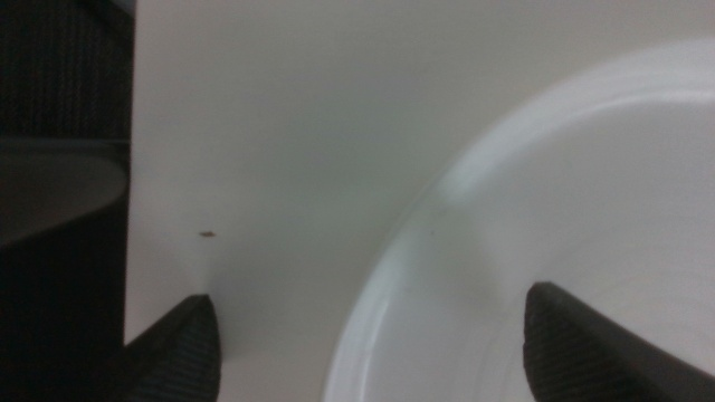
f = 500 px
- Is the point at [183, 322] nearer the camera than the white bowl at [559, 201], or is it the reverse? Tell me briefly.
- That would be the point at [183, 322].
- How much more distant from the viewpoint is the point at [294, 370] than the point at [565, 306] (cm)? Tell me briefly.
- It's 2.7 centimetres farther away.
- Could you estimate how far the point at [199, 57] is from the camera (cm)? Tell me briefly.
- Looks like 12.5 centimetres.
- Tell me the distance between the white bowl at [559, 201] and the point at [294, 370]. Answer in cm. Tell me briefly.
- Straight line: 8.2 centimetres.
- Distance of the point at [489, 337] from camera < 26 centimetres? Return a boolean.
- true
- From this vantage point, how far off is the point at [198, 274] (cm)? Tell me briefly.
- The point at [198, 274] sits about 12.7 centimetres away.
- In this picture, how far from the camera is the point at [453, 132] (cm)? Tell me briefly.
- Somewhere near 13.1 centimetres.
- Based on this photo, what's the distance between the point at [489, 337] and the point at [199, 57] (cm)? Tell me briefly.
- Straight line: 10.3 centimetres.
